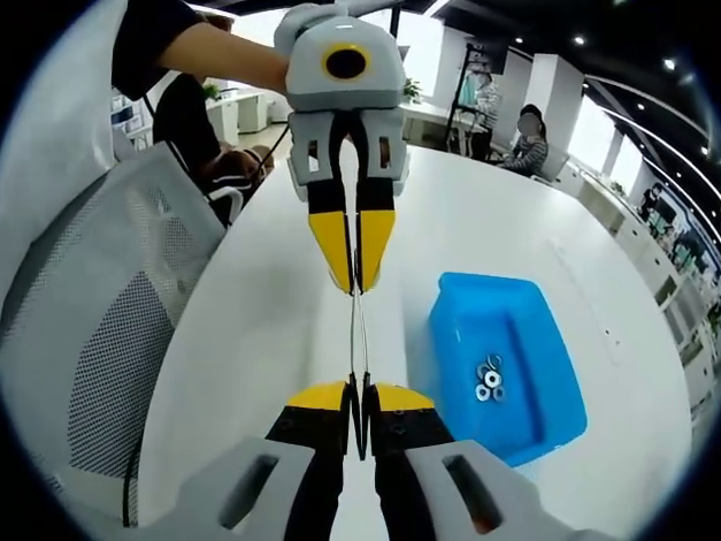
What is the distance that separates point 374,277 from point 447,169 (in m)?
0.56

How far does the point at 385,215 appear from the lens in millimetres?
135

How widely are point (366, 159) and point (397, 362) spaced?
160 mm

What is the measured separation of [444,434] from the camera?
6.3cm

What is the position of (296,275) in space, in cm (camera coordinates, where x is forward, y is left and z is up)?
(25.4, 6.9, -0.5)

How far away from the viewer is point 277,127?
3.79 metres

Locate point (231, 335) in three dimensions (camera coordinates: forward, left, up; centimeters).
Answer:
(19.3, 11.7, -5.8)

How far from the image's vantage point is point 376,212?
136 millimetres

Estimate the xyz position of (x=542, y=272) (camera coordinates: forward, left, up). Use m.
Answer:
(0.313, -0.293, -0.001)

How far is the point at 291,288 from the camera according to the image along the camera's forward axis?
0.24 m

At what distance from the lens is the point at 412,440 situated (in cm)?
6.2

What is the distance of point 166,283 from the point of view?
0.23 m

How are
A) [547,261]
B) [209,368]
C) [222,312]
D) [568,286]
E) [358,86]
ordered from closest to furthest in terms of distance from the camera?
[358,86], [209,368], [222,312], [568,286], [547,261]

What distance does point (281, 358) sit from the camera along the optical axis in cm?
18.6

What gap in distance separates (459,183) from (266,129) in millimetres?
4393

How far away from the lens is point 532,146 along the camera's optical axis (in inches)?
59.45

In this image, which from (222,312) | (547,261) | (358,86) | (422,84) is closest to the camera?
(358,86)

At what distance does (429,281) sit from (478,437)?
0.18 metres

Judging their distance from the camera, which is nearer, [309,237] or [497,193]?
[309,237]

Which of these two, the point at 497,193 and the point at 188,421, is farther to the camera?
the point at 497,193

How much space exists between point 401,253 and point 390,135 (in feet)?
0.57

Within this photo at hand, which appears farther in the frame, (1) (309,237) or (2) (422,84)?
(2) (422,84)

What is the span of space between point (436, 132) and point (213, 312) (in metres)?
2.79
